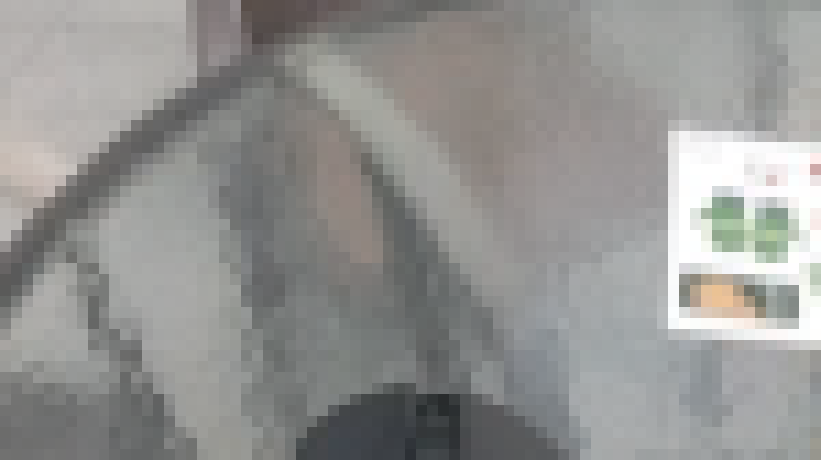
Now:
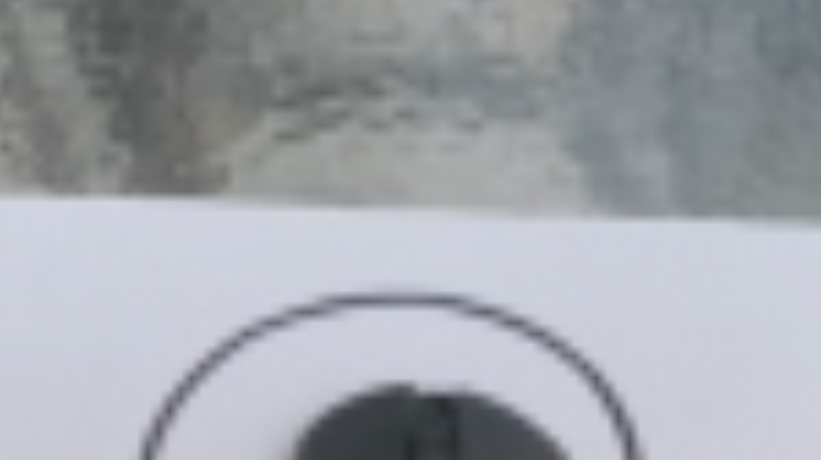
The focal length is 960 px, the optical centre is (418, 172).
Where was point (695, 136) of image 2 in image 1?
out of view
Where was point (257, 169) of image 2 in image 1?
out of view
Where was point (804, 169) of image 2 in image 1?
out of view
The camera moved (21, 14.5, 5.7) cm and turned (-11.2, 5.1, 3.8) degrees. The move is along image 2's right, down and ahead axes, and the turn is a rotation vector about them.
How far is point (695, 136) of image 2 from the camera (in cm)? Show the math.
Match in image 1: out of view, so can't triangulate
Depth by eye: about 27.9 cm
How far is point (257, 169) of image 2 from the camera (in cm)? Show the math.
Match in image 1: out of view, so can't triangulate
Depth by eye: about 27.4 cm
